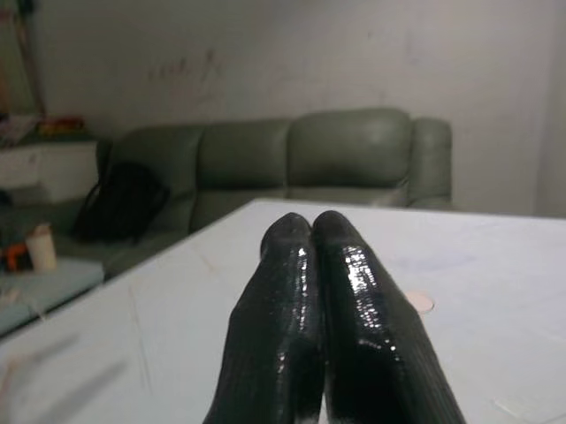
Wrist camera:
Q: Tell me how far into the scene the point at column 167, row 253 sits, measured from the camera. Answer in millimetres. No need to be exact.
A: 559
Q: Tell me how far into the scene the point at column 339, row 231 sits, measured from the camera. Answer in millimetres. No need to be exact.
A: 86
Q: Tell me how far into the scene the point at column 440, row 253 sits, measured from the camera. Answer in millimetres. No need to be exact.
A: 517
